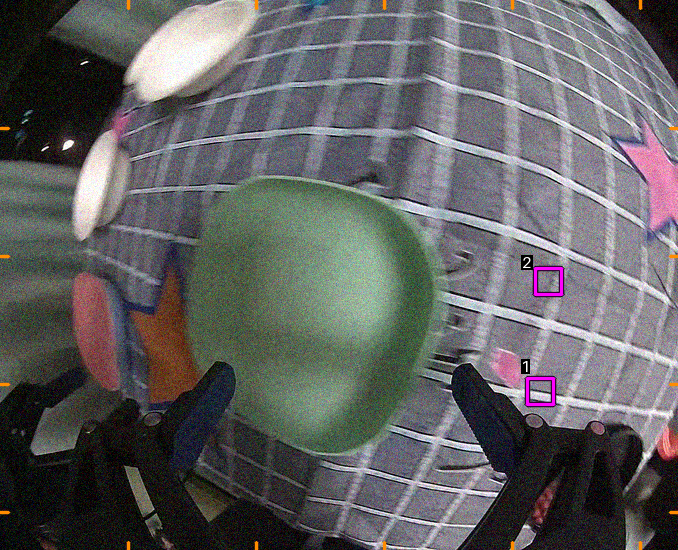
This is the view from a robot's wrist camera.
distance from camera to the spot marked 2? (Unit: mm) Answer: 153 millimeters
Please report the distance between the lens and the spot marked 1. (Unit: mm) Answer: 159 millimeters
